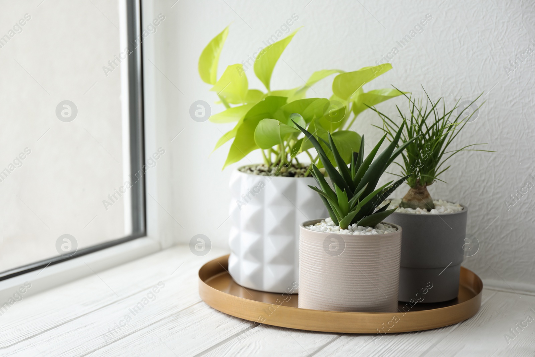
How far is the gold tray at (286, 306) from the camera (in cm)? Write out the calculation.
Opposite edges: (198, 288), (481, 304)
True size ≈ 28.9 cm
Size in the image = √((481 − 198)² + (304 − 288)²) = 283 px
Focal length ≈ 1100 px
Depth = focal length × true size / size in the image = 1100 × 28.9 / 283 = 112.3 cm
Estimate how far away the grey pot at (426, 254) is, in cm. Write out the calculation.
Opposite edges: (426, 213), (426, 302)
True size ≈ 9.5 cm
Size in the image = 302 − 213 = 89 px
Depth = focal length × true size / size in the image = 1100 × 9.5 / 89 = 117.4 cm
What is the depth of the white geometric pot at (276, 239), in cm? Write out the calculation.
Opposite edges: (280, 176), (280, 293)
True size ≈ 12.8 cm
Size in the image = 293 − 176 = 117 px
Depth = focal length × true size / size in the image = 1100 × 12.8 / 117 = 120.3 cm
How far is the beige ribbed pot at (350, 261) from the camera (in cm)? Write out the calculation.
Opposite edges: (299, 266), (399, 266)
True size ≈ 10.2 cm
Size in the image = 399 − 299 = 100 px
Depth = focal length × true size / size in the image = 1100 × 10.2 / 100 = 112.2 cm
